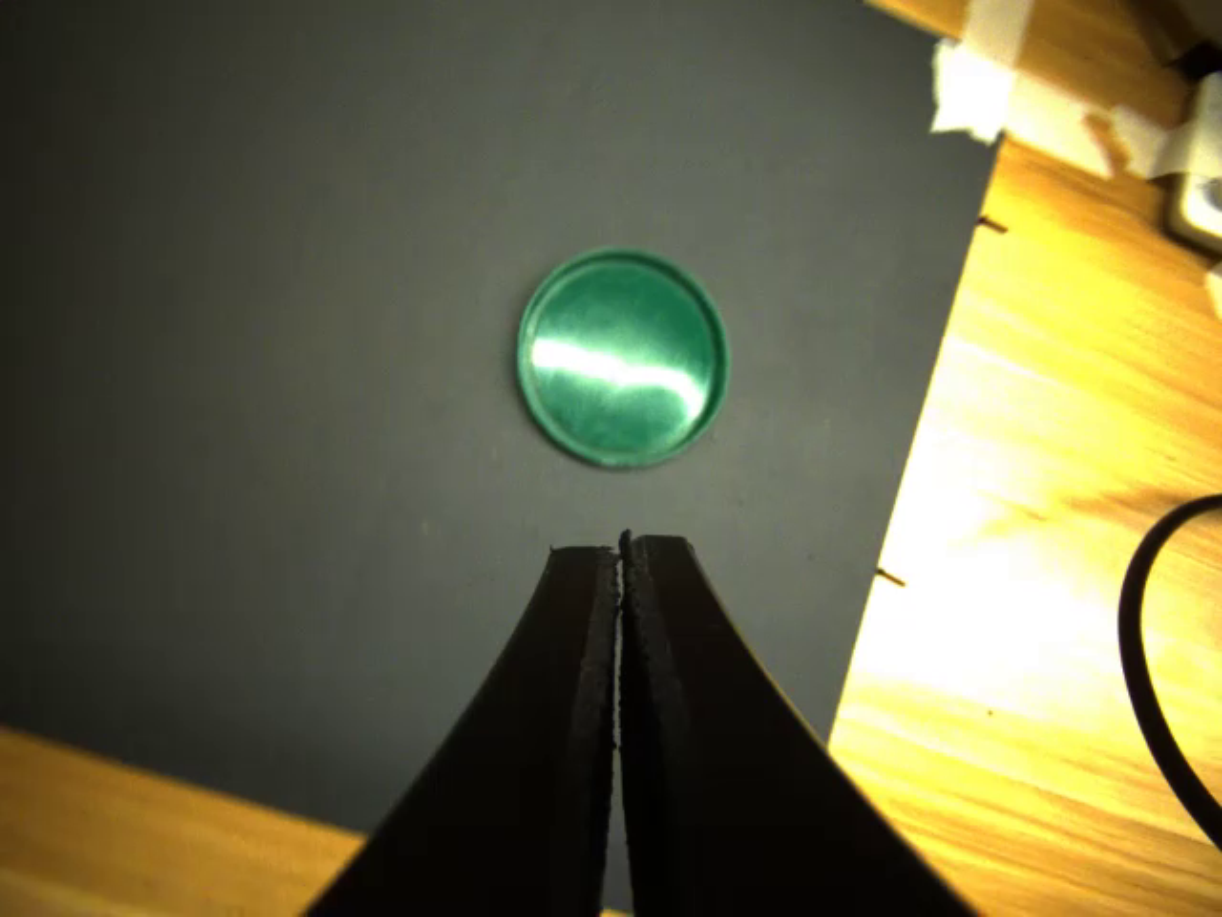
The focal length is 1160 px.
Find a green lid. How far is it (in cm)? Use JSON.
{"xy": [621, 339], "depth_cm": 39.2}
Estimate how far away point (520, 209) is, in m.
0.404
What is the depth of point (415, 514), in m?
0.370
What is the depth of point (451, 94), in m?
0.408
